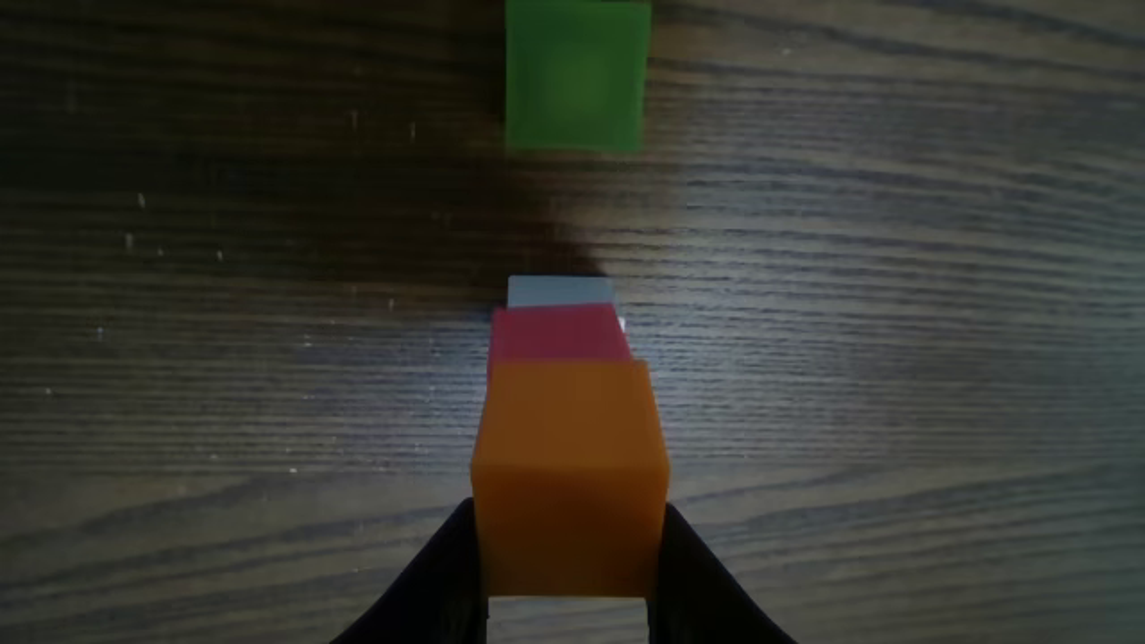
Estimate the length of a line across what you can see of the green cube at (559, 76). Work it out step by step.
True size ≈ 2.5 cm
Edge pixels: (505, 76), (644, 76)
Apparent size = 644 - 505 = 139 px
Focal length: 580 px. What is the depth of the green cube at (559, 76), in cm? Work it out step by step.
Depth = focal length · true size / apparent size = 580 · 2.5 / 139 = 10.4 cm
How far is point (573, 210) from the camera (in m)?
0.141
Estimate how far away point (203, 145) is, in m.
0.129
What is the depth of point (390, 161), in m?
0.134
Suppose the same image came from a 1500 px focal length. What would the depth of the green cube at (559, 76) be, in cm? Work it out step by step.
Depth = focal length · true size / apparent size = 1500 · 2.5 / 139 = 27.0 cm
